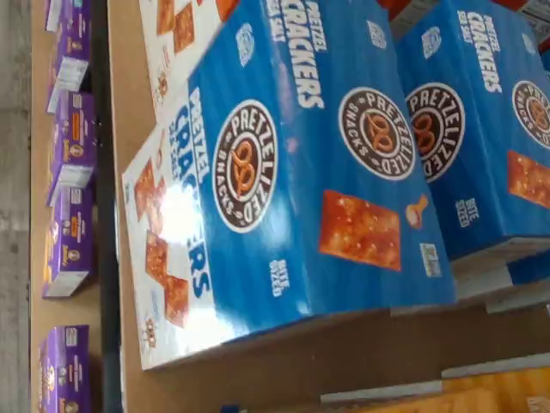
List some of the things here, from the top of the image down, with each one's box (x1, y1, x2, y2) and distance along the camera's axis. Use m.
- blue pretzel cracker box: [123, 0, 454, 368]; 0.192 m
- blue pretzel cracker box: [397, 0, 550, 274]; 0.271 m
- purple snack box: [46, 0, 91, 114]; 0.905 m
- purple snack box: [46, 91, 96, 206]; 0.839 m
- purple snack box: [43, 188, 93, 299]; 0.794 m
- purple snack box: [39, 325, 91, 413]; 0.729 m

